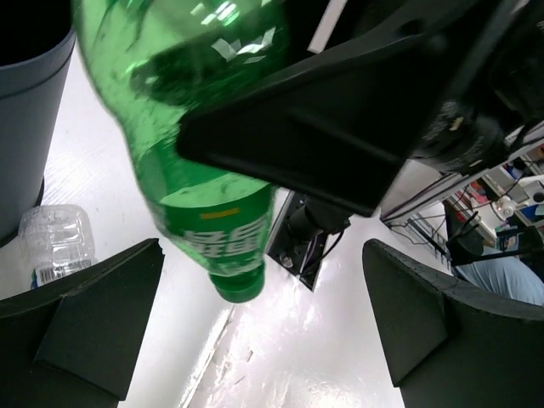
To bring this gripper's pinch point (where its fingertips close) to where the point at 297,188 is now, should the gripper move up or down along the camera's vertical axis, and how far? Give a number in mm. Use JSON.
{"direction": "up", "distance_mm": 24}

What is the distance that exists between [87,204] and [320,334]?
0.424 metres

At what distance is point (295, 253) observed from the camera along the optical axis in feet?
2.081

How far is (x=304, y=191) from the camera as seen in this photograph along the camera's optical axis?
0.397 feet

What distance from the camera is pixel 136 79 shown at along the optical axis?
101 millimetres

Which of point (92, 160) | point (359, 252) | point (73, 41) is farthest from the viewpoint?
point (359, 252)

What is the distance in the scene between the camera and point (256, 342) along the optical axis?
498 millimetres

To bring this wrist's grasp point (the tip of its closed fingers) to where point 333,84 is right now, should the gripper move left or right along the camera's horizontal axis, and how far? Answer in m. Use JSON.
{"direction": "right", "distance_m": 0.025}

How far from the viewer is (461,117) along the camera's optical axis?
0.173 meters

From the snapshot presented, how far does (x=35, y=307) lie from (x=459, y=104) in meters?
0.190

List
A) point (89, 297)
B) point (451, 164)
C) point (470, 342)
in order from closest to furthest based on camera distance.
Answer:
point (470, 342), point (89, 297), point (451, 164)

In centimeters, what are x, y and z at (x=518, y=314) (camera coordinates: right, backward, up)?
(4.7, -6.3, -2.0)

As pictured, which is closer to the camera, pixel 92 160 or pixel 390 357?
pixel 390 357

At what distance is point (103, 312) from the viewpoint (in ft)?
0.326

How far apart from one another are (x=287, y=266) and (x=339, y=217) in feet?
0.432

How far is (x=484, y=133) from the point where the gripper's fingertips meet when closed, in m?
0.150

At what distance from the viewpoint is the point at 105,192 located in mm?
467

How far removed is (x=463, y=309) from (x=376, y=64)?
80 millimetres

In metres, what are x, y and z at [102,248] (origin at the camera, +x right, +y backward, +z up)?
(-0.223, -0.428, -0.052)

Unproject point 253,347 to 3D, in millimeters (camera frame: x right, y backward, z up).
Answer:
(-31, -491, -205)

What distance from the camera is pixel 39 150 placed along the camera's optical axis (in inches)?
11.56

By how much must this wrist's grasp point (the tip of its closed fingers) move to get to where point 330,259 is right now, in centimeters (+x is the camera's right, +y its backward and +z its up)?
(12.2, -54.4, -9.0)

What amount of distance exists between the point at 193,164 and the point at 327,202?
0.167 ft

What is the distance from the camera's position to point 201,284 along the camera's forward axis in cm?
49.1

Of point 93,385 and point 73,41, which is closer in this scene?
point 93,385

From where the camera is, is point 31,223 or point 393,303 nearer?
point 393,303
